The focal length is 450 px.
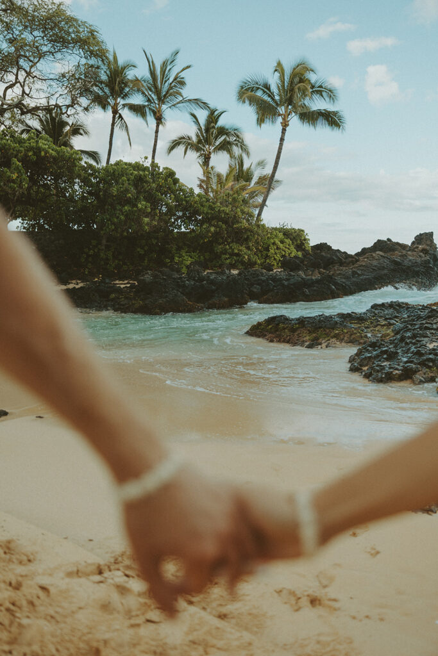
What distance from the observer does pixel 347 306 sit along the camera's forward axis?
50.3 ft

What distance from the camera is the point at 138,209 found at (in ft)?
61.6

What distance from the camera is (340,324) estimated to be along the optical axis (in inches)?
335

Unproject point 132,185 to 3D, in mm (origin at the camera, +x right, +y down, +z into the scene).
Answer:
(-3639, -5998, 19109)

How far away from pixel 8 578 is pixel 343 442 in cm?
228

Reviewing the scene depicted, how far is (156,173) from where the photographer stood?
65.4ft

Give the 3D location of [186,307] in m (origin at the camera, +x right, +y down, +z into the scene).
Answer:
(-1.04, -0.67, 14.70)

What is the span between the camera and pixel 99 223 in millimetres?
19781

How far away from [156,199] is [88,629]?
19767 millimetres

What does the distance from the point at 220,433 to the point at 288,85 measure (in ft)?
77.8

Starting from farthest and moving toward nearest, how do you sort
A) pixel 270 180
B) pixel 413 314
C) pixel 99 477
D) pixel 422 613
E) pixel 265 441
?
pixel 270 180
pixel 413 314
pixel 265 441
pixel 99 477
pixel 422 613

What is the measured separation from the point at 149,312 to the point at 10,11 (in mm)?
13793

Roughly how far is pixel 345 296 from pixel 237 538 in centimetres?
1774

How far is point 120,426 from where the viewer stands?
0.80 metres

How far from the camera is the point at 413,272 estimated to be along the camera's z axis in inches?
931

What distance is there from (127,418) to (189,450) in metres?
2.17

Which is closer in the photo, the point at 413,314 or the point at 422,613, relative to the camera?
the point at 422,613

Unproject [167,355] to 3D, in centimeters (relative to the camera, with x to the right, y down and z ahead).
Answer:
(-82, 45, 729)

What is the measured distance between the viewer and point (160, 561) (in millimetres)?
864

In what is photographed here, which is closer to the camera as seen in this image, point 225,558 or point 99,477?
point 225,558

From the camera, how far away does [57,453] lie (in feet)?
8.59

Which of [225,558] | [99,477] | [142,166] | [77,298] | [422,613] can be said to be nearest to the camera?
[225,558]

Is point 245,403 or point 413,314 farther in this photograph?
point 413,314
